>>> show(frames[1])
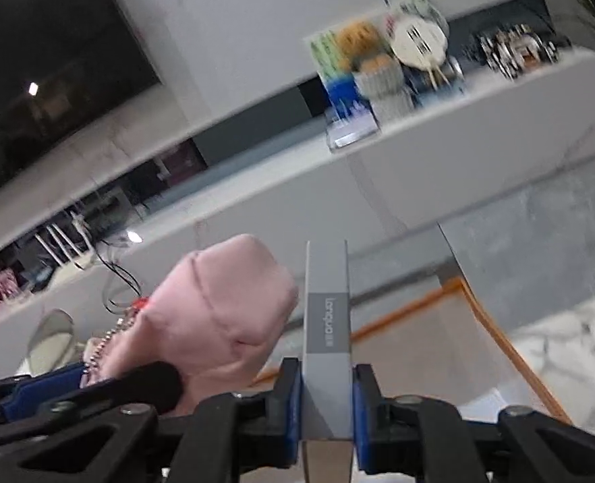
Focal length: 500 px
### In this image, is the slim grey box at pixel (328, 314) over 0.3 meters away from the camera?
No.

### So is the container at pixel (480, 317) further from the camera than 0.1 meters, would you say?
Yes.

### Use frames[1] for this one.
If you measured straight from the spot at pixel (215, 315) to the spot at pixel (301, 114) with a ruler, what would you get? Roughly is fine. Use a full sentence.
The spot at pixel (215, 315) and the spot at pixel (301, 114) are 1.5 meters apart.

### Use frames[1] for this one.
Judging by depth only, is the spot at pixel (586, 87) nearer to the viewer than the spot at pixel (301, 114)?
Yes.

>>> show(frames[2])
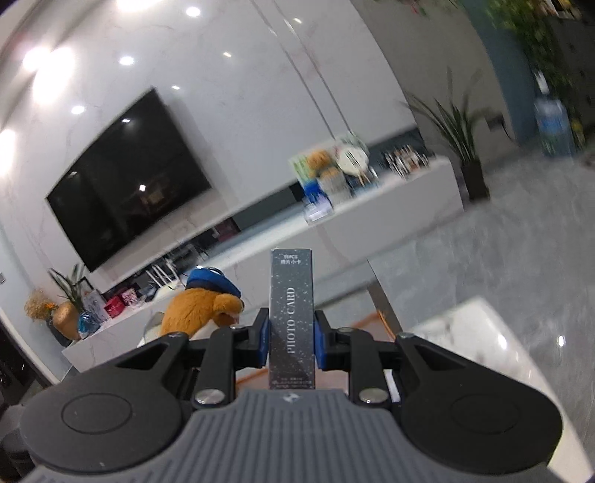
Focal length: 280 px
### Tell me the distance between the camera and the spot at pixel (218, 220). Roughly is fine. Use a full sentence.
Relative to the camera, the spot at pixel (218, 220) sits at a depth of 1.6 meters.

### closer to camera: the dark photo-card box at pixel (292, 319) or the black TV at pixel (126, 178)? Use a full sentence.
Measured from the camera, the closer of the dark photo-card box at pixel (292, 319) and the black TV at pixel (126, 178) is the dark photo-card box.

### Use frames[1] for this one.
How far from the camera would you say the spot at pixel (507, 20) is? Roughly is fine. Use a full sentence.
Measured from the camera, the spot at pixel (507, 20) is 1.4 meters away.

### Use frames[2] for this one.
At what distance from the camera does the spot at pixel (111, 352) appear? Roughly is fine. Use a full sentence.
The range from the camera to the spot at pixel (111, 352) is 1.8 meters.

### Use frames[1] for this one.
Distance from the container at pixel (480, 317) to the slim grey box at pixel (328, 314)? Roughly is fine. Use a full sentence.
The container at pixel (480, 317) lies at a distance from the slim grey box at pixel (328, 314) of about 0.2 meters.

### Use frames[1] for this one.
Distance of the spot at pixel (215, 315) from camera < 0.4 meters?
Yes.

